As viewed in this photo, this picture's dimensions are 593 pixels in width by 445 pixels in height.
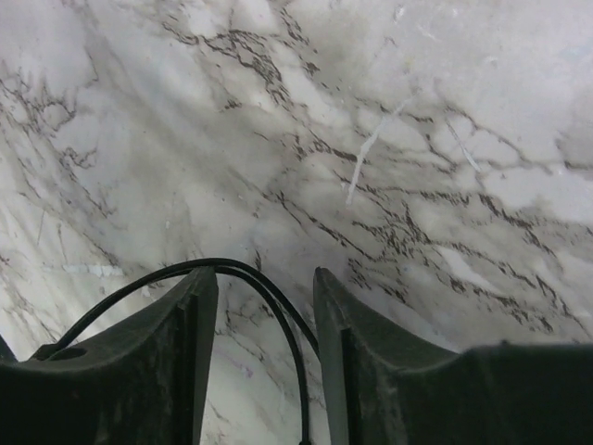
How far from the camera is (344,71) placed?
133 millimetres

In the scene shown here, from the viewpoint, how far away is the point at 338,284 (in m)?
0.122

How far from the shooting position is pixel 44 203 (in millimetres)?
239

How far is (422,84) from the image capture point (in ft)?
0.400

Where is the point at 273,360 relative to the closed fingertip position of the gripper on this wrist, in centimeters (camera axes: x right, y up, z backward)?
(0.2, -4.0, -2.6)

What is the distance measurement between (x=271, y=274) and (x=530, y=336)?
92 millimetres

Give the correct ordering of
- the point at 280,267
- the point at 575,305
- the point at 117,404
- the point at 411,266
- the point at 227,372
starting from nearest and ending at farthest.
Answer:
the point at 117,404
the point at 575,305
the point at 411,266
the point at 280,267
the point at 227,372

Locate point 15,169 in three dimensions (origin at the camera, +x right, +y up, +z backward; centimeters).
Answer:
(-18.0, 3.4, -24.8)

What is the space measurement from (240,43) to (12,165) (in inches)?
7.56

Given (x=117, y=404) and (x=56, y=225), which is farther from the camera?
(x=56, y=225)

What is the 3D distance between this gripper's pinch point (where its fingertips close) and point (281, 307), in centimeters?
2.4

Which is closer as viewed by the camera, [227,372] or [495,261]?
[495,261]

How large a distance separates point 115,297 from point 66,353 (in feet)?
0.521

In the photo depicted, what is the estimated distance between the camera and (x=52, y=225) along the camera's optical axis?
24.0 centimetres

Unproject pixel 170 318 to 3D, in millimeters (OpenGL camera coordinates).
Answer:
(-32, -25, -102)

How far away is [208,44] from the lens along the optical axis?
0.156m

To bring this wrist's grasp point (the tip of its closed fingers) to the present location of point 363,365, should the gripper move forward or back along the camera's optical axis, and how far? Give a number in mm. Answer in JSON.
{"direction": "back", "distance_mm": 63}

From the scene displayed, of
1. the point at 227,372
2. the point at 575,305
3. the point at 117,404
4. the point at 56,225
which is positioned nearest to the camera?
the point at 117,404

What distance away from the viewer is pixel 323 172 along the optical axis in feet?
0.473

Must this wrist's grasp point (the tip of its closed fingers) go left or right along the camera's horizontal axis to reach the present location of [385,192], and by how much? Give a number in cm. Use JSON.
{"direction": "right", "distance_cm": 4.2}

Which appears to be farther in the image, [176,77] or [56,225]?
[56,225]

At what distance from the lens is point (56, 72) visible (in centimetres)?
20.6

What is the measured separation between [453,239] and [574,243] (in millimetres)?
31

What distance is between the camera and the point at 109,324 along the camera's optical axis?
23.1 cm

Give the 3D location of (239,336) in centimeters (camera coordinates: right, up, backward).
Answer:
(-2.6, -5.2, -18.2)

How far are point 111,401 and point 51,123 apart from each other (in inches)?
8.01

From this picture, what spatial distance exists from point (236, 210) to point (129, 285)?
0.090 meters
